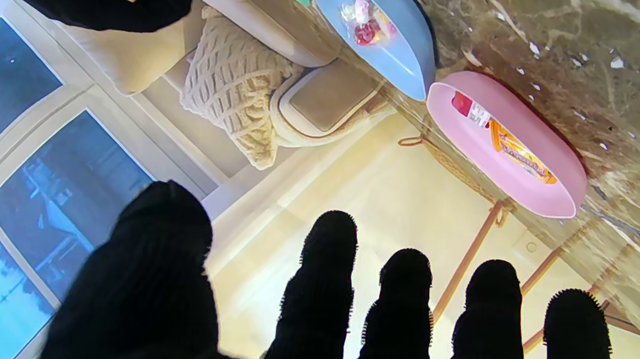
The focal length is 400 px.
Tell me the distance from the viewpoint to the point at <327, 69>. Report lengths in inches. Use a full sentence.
Relative to the camera, the point at <327, 69> sits at a depth of 25.3 inches.
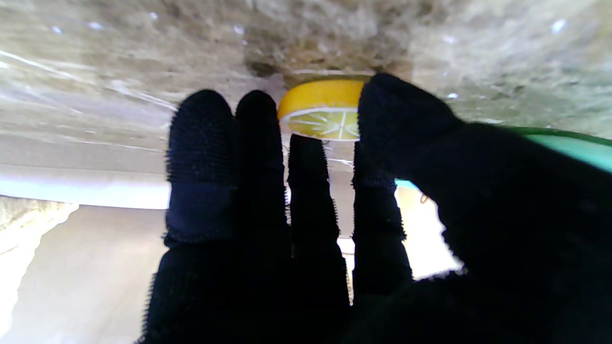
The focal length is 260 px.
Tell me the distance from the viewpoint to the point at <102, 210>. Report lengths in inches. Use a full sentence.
Relative to the camera, the point at <102, 210> sits at a depth of 14.9 inches.
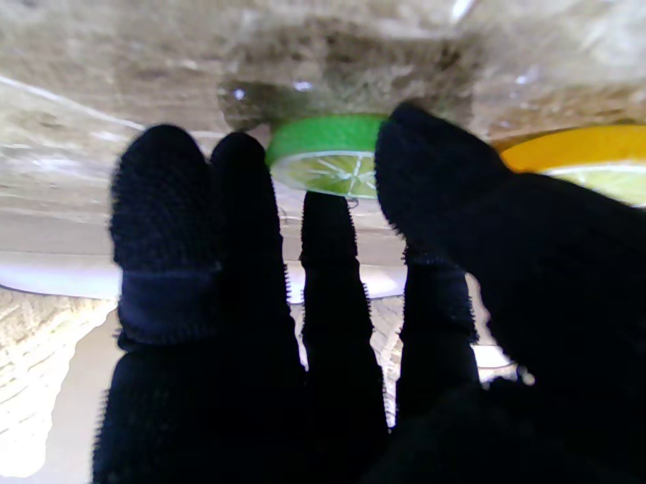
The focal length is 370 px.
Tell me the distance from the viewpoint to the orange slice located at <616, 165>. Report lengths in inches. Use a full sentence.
Relative to the camera, the orange slice located at <616, 165> sits at a depth of 3.1 inches.
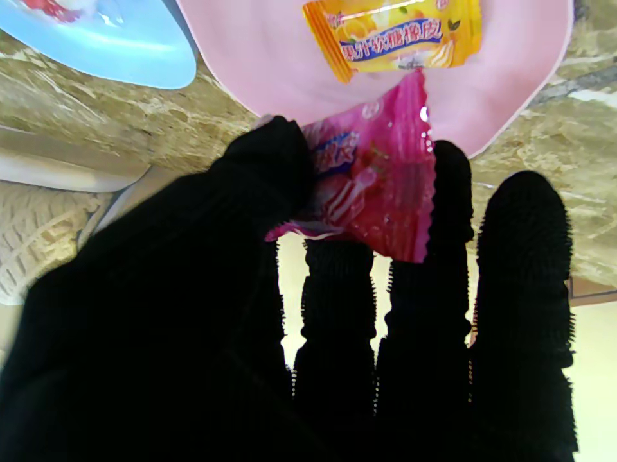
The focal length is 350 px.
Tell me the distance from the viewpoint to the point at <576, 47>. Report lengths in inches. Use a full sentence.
Relative to the camera, the point at <576, 47> sits at a depth of 5.1 inches.
